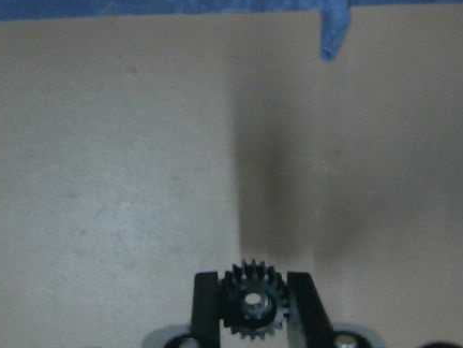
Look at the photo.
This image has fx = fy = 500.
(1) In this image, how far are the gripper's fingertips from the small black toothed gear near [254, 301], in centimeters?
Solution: Distance is 1.2 cm.
